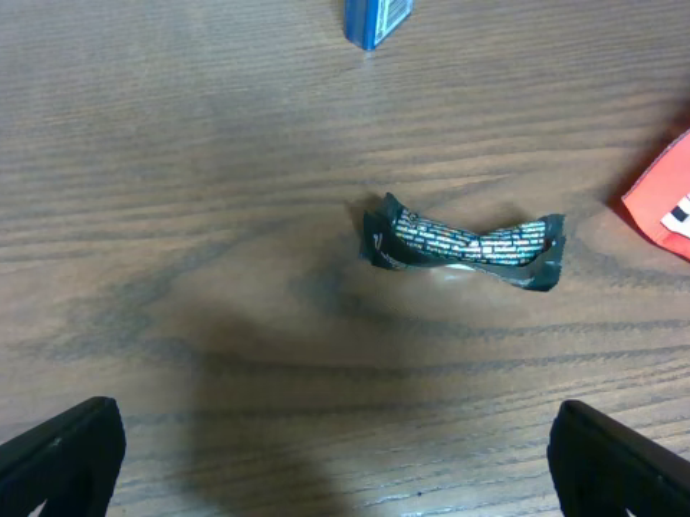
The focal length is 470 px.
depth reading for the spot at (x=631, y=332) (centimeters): 20.0
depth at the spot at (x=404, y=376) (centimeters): 19.2
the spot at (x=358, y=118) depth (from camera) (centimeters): 23.6
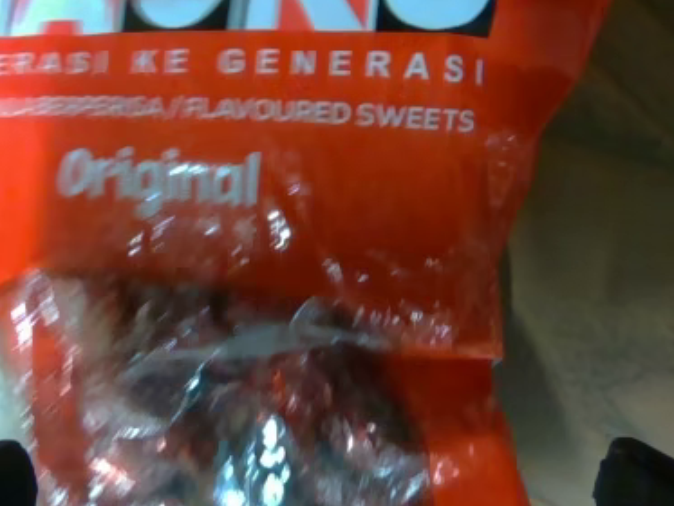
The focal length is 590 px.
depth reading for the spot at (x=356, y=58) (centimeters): 8.0
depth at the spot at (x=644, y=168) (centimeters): 11.8
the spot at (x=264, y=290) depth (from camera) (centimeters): 8.9
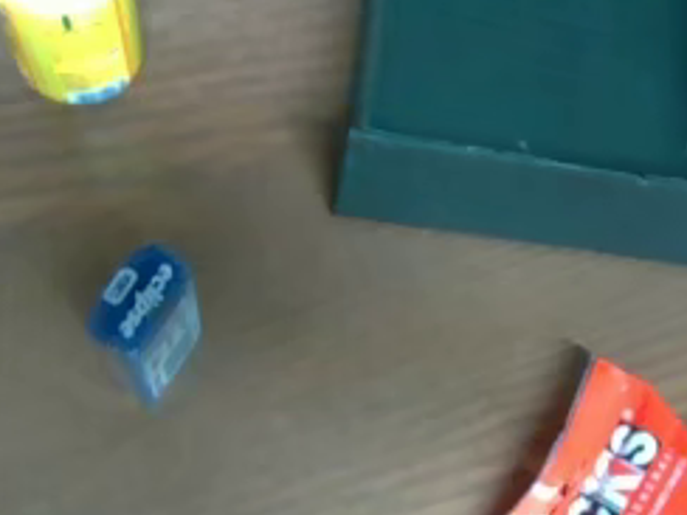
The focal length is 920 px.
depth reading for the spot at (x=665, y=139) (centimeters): 45.3
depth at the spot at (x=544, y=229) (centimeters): 41.2
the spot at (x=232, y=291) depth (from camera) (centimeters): 40.5
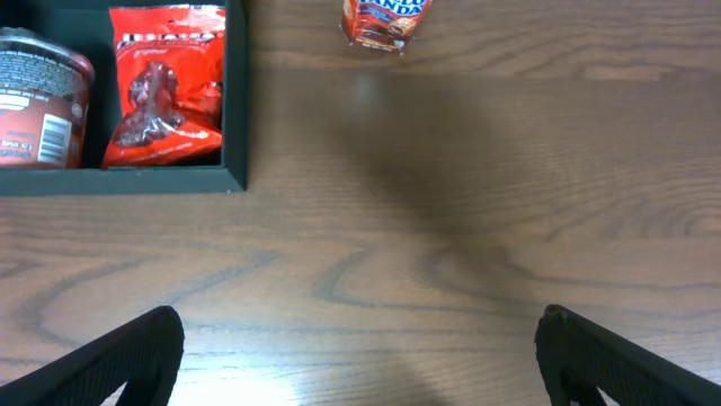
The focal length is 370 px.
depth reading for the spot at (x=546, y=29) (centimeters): 40.7
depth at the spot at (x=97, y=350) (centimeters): 6.9
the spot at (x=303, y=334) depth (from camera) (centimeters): 31.4
